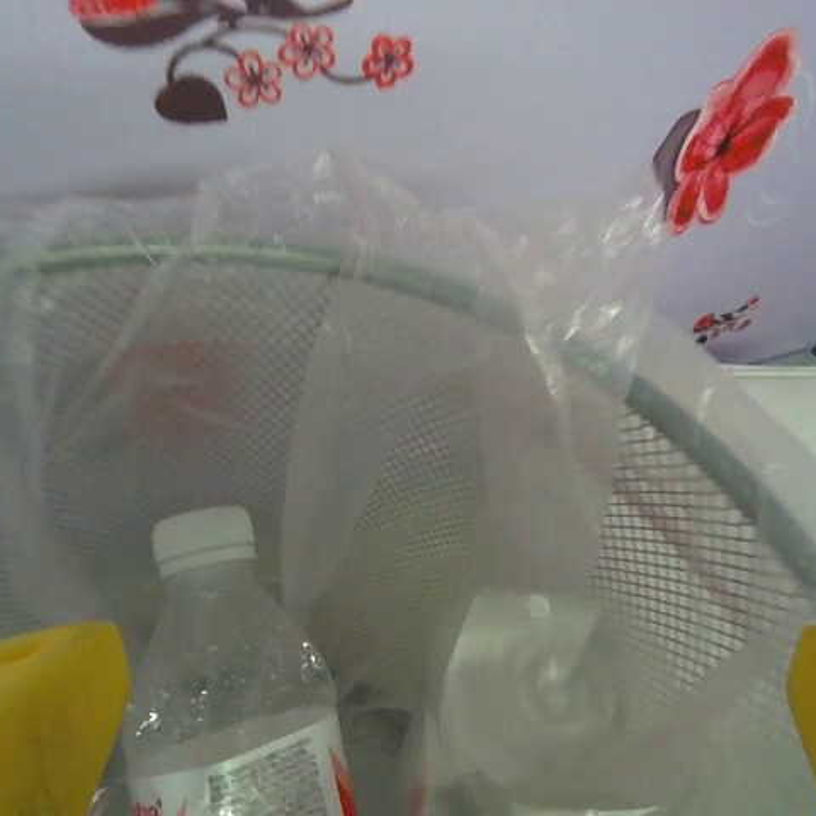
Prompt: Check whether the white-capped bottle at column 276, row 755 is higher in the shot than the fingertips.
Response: no

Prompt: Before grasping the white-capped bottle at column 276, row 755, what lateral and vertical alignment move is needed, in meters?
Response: 0.053 m to the left, 0.114 m down

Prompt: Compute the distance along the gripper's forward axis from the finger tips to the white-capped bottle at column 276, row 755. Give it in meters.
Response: 0.052 m

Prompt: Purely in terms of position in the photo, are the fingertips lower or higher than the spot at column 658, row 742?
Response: higher

